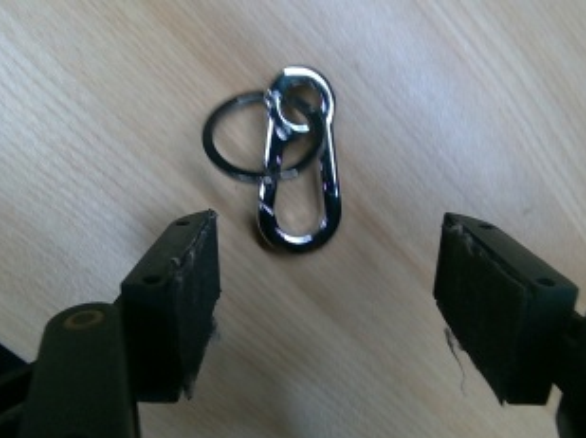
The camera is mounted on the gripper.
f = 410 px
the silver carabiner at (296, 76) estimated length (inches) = 2
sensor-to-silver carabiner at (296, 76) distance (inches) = 4
